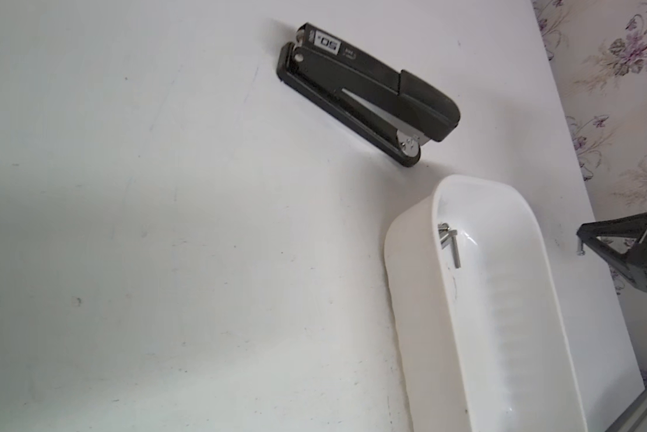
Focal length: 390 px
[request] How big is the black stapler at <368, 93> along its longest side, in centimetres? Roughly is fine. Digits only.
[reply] 14
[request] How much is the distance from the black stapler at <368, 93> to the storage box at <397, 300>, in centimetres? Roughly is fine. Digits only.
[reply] 16
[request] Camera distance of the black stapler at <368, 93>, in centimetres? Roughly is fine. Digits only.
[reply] 31
